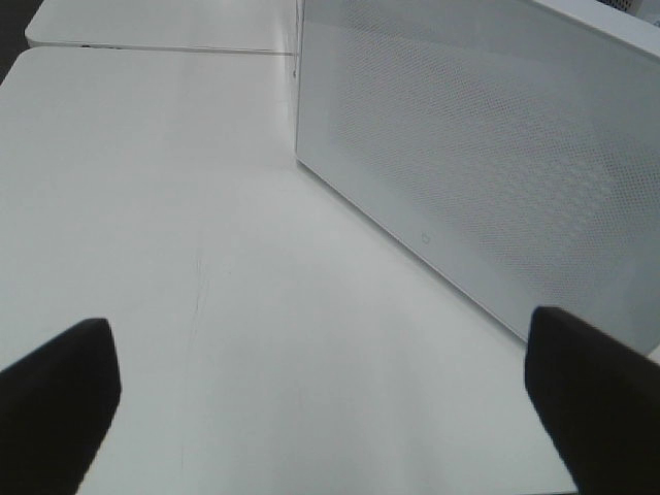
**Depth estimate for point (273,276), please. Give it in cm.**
44.9 centimeters

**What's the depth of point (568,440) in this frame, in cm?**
10.6 centimeters

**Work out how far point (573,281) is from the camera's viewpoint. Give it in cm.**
34.2 centimeters

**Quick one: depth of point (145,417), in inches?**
14.2 inches

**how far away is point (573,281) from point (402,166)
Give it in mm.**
153 millimeters

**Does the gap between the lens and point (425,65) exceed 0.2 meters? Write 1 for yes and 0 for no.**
1

